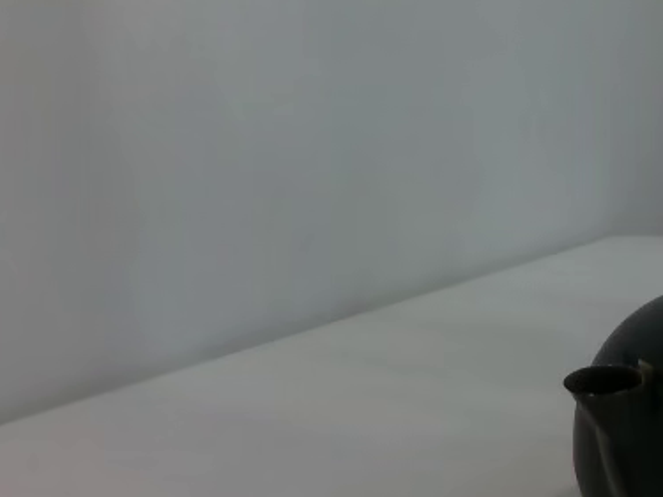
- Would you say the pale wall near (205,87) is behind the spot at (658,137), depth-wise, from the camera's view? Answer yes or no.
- no
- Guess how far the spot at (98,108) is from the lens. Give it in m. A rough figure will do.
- approx. 0.49 m
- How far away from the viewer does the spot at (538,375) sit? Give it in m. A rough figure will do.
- approx. 0.53 m
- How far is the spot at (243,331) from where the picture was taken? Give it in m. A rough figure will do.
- approx. 0.58 m
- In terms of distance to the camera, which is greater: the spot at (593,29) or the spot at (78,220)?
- the spot at (593,29)
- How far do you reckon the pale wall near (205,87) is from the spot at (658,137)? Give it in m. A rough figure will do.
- approx. 0.45 m
